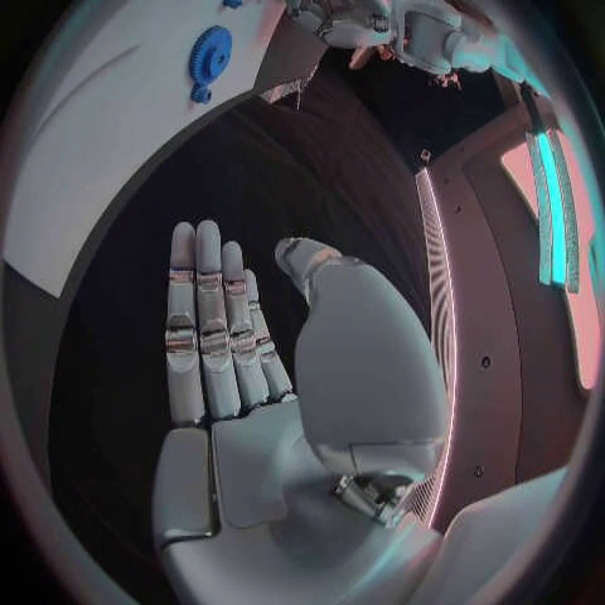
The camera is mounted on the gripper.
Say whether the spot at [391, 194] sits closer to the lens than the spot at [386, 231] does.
No.

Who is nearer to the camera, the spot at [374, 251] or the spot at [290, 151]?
spot at [290, 151]

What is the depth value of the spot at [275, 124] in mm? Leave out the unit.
735

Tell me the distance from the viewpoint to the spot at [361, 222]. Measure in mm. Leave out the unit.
937

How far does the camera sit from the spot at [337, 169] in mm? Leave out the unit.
915

